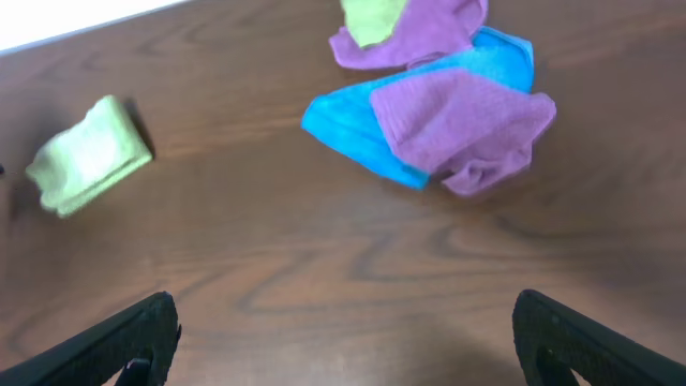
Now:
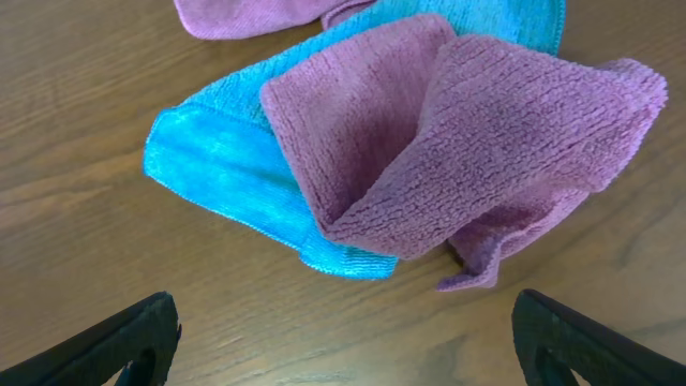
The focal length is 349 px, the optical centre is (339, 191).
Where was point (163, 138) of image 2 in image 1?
[315, 110]
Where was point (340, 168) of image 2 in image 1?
[406, 126]
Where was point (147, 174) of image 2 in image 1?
[303, 126]
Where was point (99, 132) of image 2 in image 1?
[280, 105]
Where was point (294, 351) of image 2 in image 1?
[364, 219]
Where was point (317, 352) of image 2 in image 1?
[376, 221]
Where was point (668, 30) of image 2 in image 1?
[596, 95]
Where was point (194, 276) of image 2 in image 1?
[319, 178]
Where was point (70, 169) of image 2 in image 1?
[262, 120]
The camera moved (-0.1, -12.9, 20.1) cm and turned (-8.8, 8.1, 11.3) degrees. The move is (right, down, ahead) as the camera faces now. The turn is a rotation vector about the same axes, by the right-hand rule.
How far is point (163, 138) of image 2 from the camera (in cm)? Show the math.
In image 1: (315, 110)
Lens distortion: small
Corrected for the turn = (315, 110) rotated by (8.8, -8.1, -11.3) degrees = (240, 60)
Disparity in y = 60 - 138 = -78 px
Pixels from centre = 60 - 191 = -131 px
Depth = (focal length * move down - pixels from centre * move ahead) / disparity = (349 * (-12.9) - (-131) * 20.1) / (-78) = (-4502.1 - (-2633.1)) / (-78) = -1869 / (-78) = 24.0 cm
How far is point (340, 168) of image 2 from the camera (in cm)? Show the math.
In image 1: (406, 126)
Lens distortion: small
Corrected for the turn = (406, 126) rotated by (8.8, -8.1, -11.3) degrees = (338, 63)
Disparity in y = 63 - 168 = -105 px
Pixels from centre = 63 - 191 = -128 px
Depth = (focal length * move down - pixels from centre * move ahead) / disparity = (349 * (-12.9) - (-128) * 20.1) / (-105) = (-4502.1 - (-2572.8)) / (-105) = -1929.3 / (-105) = 18.4 cm
